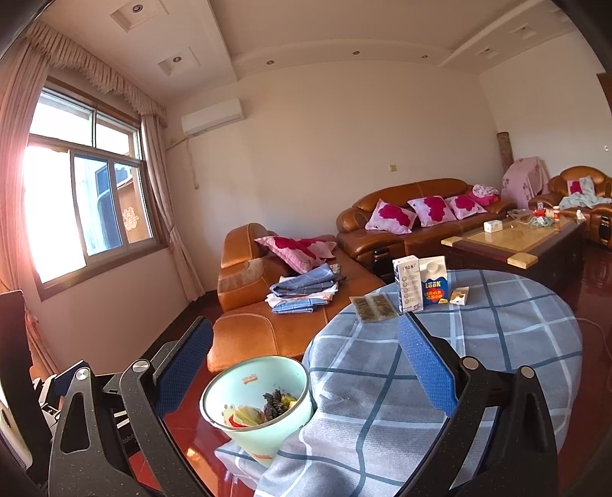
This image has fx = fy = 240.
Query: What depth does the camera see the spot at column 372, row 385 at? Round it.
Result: 0.32m
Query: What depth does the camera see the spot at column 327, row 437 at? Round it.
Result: 0.25m
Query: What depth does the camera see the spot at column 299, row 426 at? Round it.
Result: 0.33m
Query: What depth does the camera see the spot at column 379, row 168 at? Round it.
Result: 2.86m
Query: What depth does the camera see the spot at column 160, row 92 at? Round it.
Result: 2.07m
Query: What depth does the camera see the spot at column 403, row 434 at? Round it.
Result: 0.21m
